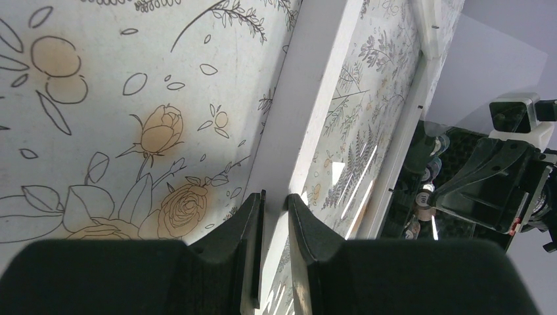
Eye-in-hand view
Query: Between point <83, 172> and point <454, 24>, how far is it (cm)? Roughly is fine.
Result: 71
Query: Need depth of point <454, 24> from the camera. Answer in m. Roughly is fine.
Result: 0.58
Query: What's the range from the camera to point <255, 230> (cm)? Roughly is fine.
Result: 10
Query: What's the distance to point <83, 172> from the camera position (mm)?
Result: 86
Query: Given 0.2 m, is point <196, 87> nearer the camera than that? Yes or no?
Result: Yes
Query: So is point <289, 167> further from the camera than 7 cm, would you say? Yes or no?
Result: Yes
